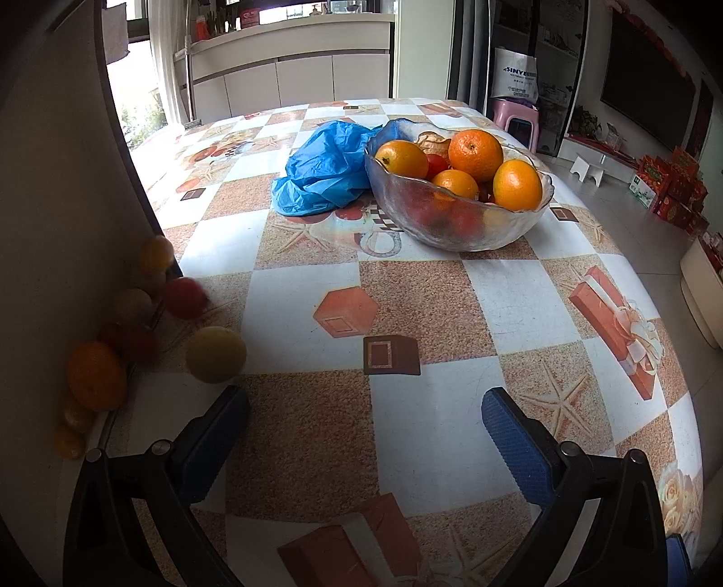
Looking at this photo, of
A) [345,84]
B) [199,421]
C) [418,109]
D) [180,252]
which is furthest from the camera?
[345,84]

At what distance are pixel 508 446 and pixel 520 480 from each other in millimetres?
15

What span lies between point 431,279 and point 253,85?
1556 mm

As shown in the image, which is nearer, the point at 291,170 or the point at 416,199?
the point at 416,199

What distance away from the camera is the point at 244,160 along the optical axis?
261mm

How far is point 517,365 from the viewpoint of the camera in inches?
4.81

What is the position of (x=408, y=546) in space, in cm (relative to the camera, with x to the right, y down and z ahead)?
(1.7, 9.1, 7.7)

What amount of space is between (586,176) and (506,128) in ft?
3.278

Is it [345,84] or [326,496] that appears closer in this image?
[326,496]

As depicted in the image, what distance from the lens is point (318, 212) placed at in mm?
190

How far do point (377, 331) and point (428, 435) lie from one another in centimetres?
5.5

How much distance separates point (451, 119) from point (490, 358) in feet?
1.283

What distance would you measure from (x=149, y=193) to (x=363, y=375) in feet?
1.102

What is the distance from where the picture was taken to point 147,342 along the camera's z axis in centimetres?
11.2

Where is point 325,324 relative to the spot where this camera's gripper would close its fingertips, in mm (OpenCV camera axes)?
(-19, -27, 6)

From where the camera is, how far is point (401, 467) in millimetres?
97

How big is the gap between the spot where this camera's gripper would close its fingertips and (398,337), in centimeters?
2.7

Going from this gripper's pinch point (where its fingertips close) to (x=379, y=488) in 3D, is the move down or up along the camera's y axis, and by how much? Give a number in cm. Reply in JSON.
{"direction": "down", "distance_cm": 3.5}

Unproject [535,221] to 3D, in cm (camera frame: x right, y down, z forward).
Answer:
(10.3, -5.3, 14.0)

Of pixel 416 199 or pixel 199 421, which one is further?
pixel 416 199

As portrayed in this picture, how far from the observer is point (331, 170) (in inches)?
7.06

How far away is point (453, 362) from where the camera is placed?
0.124 metres

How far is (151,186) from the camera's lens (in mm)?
255

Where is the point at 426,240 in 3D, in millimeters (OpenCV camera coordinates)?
(37, -41, 163)

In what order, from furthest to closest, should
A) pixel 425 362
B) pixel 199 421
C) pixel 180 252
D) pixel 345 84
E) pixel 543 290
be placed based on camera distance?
pixel 345 84, pixel 180 252, pixel 543 290, pixel 425 362, pixel 199 421

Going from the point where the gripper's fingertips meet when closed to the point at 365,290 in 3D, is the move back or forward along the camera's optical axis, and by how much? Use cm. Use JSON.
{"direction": "forward", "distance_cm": 1.9}

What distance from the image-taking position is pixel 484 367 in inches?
4.81
